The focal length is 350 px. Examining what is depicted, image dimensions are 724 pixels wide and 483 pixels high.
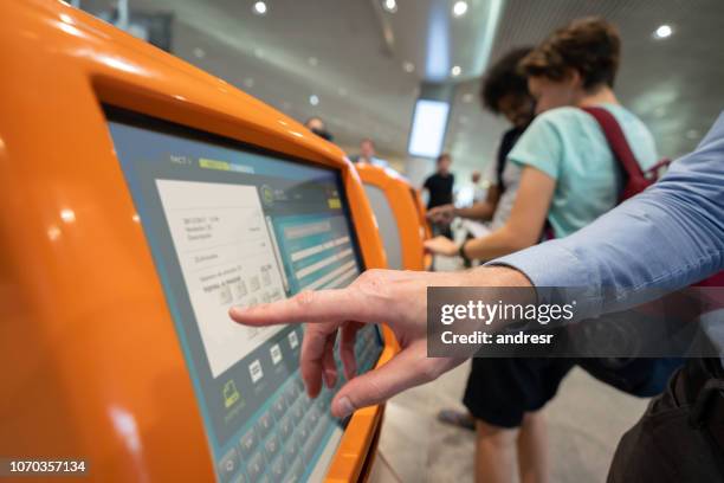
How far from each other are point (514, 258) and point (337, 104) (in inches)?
294

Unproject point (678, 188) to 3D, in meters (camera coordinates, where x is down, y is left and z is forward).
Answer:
(-0.06, -0.38, 0.42)

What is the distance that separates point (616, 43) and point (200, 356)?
43.0 inches

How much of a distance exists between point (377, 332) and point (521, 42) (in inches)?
199

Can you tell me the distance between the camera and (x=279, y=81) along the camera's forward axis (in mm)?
5273

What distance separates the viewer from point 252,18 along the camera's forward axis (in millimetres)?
1906

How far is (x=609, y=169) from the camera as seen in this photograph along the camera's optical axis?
750 millimetres

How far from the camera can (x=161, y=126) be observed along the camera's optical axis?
0.95 feet

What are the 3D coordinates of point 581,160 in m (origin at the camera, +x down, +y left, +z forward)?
(-0.17, -0.47, 0.75)

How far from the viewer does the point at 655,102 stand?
190 inches

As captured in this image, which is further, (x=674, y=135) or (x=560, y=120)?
(x=674, y=135)

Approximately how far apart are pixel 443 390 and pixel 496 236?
86 centimetres

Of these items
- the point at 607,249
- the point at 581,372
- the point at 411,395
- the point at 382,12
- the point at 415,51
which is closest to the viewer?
the point at 607,249

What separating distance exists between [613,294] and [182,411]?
43cm

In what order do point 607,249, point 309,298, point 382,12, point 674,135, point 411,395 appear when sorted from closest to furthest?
point 309,298 → point 607,249 → point 411,395 → point 382,12 → point 674,135

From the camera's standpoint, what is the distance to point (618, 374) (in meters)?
0.70

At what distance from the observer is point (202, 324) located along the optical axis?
28 centimetres

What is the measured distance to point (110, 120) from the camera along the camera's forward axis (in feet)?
0.80

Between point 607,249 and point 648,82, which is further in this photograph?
point 648,82

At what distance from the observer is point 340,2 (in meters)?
3.46

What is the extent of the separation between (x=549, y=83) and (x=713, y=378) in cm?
76

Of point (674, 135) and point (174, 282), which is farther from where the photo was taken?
point (674, 135)

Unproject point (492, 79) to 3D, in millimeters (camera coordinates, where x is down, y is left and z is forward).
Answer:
(-549, -444, 1200)
